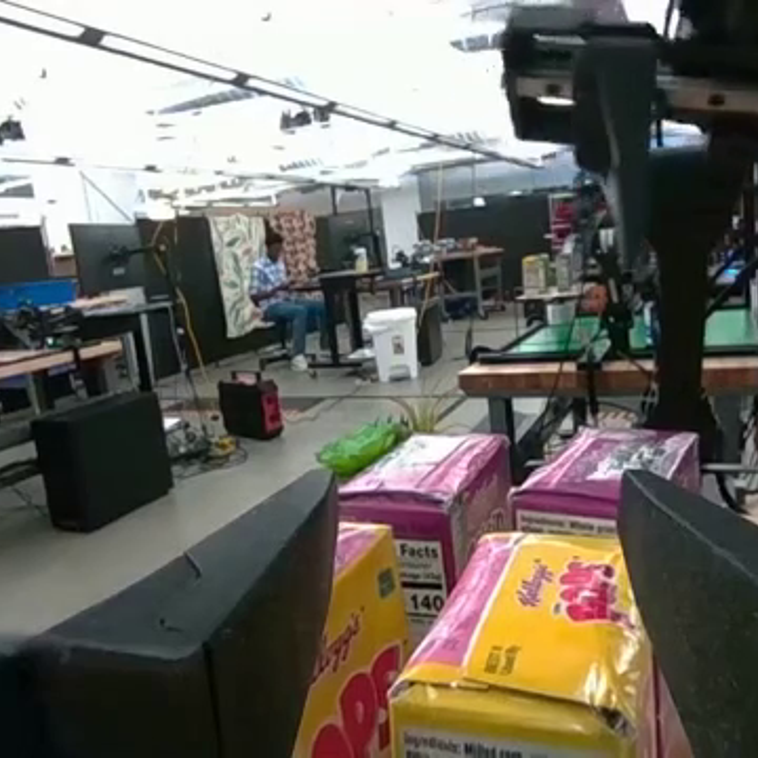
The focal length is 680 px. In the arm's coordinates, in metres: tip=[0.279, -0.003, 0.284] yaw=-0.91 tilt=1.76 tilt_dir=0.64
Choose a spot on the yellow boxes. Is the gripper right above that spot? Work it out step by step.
Yellow boxes: at (527, 630)
Where the gripper would land: (503, 701)
Error right in the picture ≈ 0.007 m
Error up in the picture ≈ 0.017 m
Picture right, in the arm's axes = (cos(yaw), sin(yaw)) = (cos(-0.91), sin(-0.91)) = (0.614, -0.790)
Picture up, in the arm's axes = (-sin(yaw), cos(yaw)) = (0.790, 0.614)
Move = error right × picture right + error up × picture up = 0.007 × (0.614, -0.790) + 0.017 × (0.790, 0.614) = (0.018, 0.005) m
Target = tip + move = (0.279, -0.003) + (0.018, 0.005) = (0.297, 0.002) m
Length of the move = √(0.018² + 0.005²) = 0.019 m
Lined up (within 0.02 m)? 0.019 < 0.02, so yes
